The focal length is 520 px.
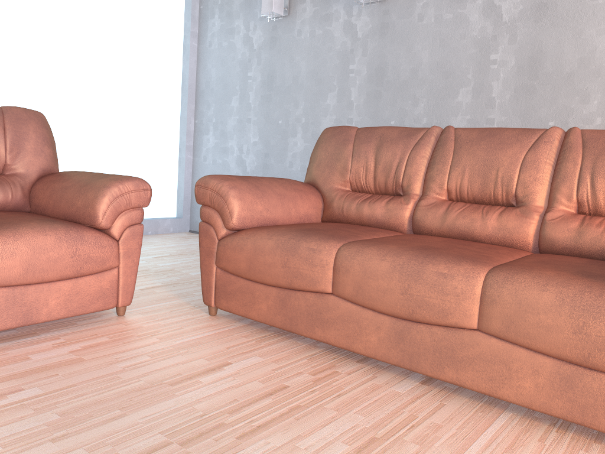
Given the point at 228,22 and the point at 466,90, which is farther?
the point at 228,22

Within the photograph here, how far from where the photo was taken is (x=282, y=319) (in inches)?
84.4

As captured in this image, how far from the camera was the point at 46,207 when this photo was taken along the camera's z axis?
94.4 inches

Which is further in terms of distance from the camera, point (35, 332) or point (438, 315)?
point (35, 332)

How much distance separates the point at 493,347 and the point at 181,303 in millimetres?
1557

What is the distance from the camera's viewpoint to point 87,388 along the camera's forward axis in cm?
162

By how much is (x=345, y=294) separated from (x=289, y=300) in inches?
11.1

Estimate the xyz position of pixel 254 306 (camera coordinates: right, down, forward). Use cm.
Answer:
(-21, 34, 224)

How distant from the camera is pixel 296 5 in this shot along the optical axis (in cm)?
419

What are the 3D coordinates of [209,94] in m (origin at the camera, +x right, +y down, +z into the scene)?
(-0.87, -1.23, 4.87)

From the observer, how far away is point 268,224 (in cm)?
245

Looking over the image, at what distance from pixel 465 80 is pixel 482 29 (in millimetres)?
319

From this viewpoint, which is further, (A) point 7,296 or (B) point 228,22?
(B) point 228,22

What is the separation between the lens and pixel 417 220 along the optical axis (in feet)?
7.85

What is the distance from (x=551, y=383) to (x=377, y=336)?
0.58 metres

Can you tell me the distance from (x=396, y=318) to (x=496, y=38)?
7.35ft

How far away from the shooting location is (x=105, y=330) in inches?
84.7

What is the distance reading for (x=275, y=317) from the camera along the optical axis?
2.17 meters

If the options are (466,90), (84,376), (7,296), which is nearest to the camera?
(84,376)

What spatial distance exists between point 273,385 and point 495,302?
0.75m

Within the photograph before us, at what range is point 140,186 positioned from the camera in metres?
2.30

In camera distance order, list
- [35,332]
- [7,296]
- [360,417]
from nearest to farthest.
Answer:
[360,417] → [7,296] → [35,332]

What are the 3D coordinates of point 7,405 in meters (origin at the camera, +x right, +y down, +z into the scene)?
(-0.83, 0.50, 1.47)
